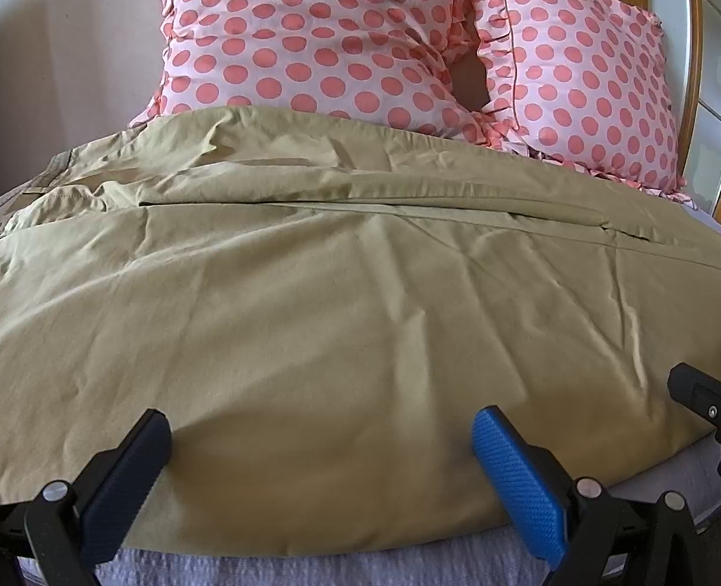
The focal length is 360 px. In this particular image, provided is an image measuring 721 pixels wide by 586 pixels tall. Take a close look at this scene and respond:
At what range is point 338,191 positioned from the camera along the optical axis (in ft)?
0.789

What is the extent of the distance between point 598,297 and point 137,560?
0.819 ft

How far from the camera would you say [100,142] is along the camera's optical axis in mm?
343

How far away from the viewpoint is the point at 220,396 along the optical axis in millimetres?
115

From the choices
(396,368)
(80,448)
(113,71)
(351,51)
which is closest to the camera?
(80,448)

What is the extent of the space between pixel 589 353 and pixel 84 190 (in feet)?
1.200

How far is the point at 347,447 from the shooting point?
106 mm

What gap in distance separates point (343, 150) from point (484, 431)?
0.321m

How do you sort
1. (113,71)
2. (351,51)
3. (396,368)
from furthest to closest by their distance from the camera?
(113,71)
(351,51)
(396,368)

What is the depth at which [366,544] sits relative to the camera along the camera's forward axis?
8.1cm

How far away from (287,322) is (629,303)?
20.5 cm

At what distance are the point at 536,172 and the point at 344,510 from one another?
0.404 m

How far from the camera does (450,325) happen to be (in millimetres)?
156

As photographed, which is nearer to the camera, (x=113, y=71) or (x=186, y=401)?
(x=186, y=401)

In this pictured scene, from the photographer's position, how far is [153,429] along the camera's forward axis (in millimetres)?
86

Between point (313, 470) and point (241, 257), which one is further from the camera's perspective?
point (241, 257)

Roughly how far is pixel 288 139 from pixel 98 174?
20.2 cm

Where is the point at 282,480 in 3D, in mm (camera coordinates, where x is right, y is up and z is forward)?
(-22, -54, 94)

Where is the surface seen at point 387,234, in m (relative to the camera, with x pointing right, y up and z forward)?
(0.016, 0.035, 0.216)

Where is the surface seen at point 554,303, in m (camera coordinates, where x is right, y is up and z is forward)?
(0.106, -0.004, 0.177)

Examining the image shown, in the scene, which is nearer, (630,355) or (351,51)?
(630,355)

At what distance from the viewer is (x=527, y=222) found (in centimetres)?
25.7

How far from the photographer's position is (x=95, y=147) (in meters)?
0.341
